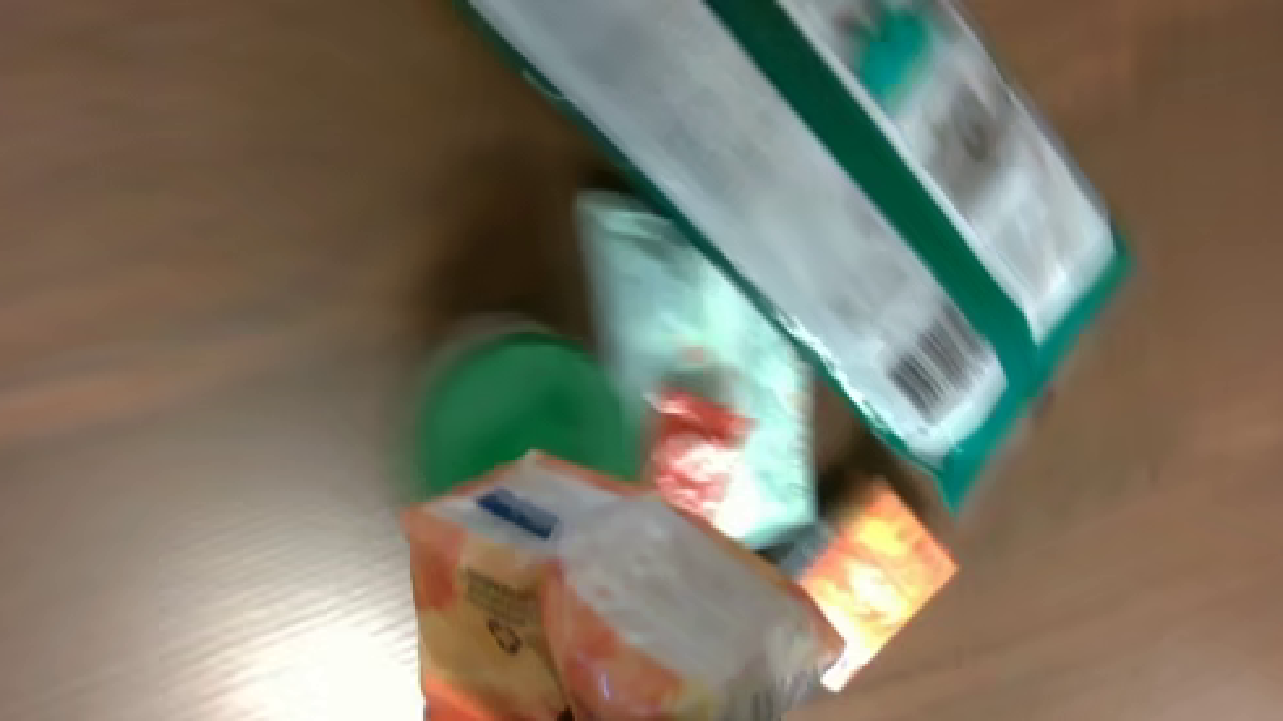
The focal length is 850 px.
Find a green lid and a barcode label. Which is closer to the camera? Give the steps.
Green lid: pixel (518, 400), depth ≈ 23.1 cm
Barcode label: pixel (941, 367), depth ≈ 32.5 cm
Depths: 23.1 < 32.5
Answer: green lid
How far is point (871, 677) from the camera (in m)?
0.388
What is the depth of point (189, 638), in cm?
30.5
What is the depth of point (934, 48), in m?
0.303
